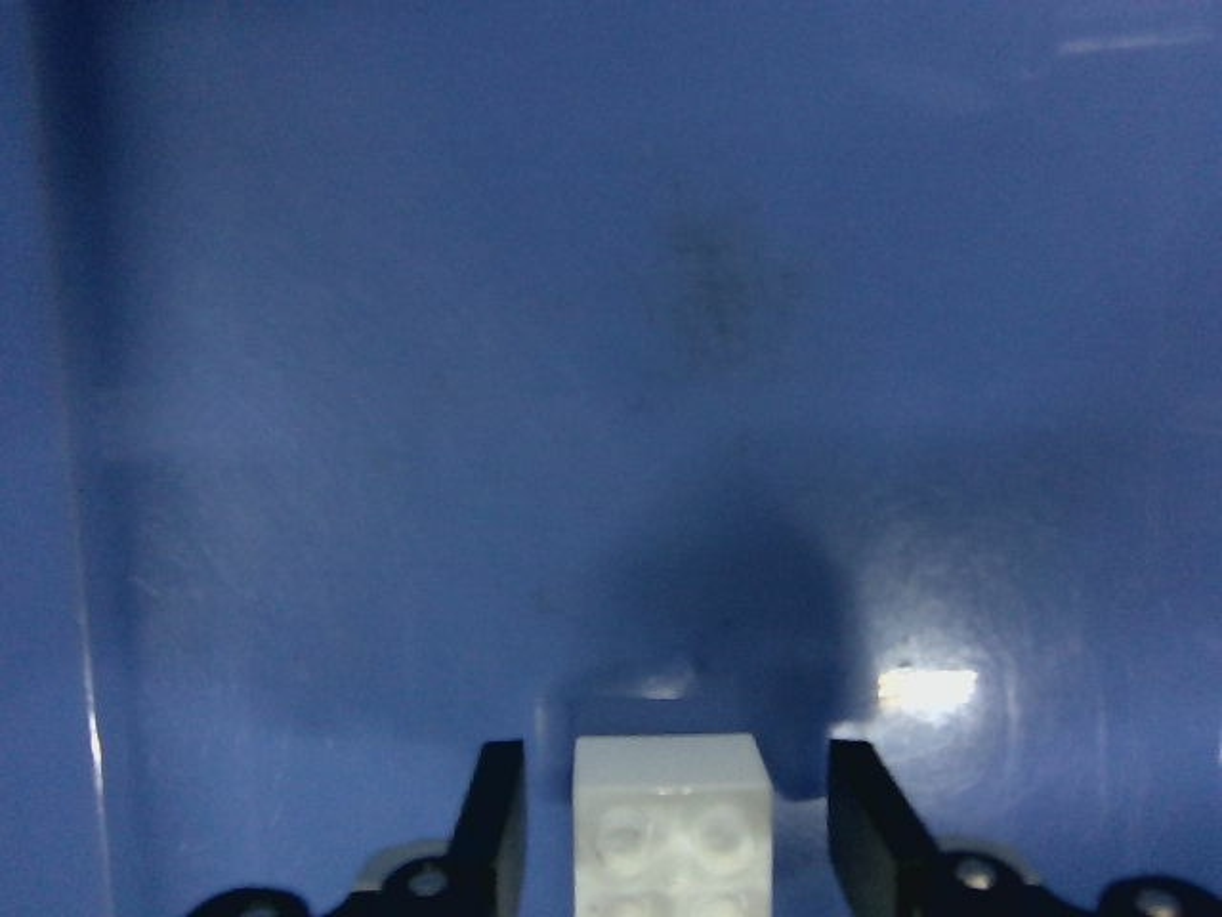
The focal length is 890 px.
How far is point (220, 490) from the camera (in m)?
0.154
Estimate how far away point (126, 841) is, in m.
0.161
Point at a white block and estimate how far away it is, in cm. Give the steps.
Pixel: (673, 810)
Edges: (575, 825), (770, 825)
Apparent span = 770 − 575 = 195 px
Physical span ≈ 3.2 cm
Distance from the camera = focal length × physical span / apparent span = 890 × 3.2 / 195 = 14.6 cm
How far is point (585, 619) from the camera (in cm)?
15.9
